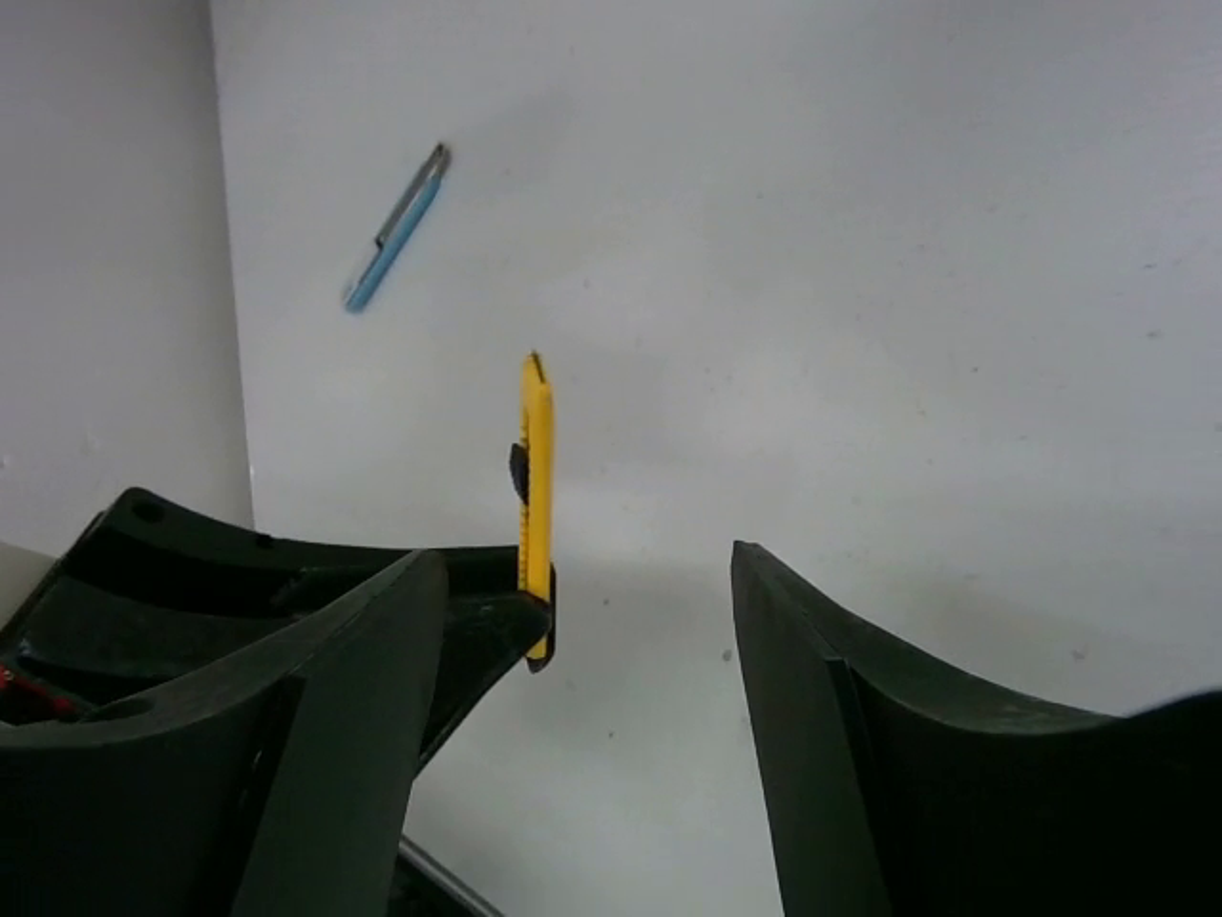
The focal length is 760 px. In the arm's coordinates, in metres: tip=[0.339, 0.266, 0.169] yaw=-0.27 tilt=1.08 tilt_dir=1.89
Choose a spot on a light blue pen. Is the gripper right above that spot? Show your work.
Light blue pen: pixel (405, 218)
Spot straight below the gripper: (910, 505)
Gap right in the picture ≈ -0.290 m
Gap up in the picture ≈ 0.149 m
Picture right, in the arm's axes = (cos(yaw), sin(yaw)) = (cos(-0.27), sin(-0.27)) = (0.964, -0.267)
Picture up, in the arm's axes = (-sin(yaw), cos(yaw)) = (0.267, 0.964)
Move = gap right × picture right + gap up × picture up = -0.290 × (0.964, -0.267) + 0.149 × (0.267, 0.964) = (-0.240, 0.221) m
New position = tip + move = (0.339, 0.266) + (-0.240, 0.221) = (0.099, 0.487) m
Distance to move = √((-0.240)² + 0.221²) = 0.326 m
Lined up (within 0.02 m)? 0.326 ≥ 0.02, so no
